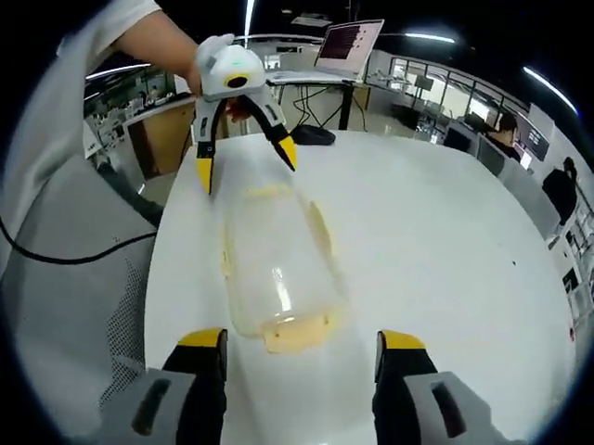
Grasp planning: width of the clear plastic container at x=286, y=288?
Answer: 11.1 cm
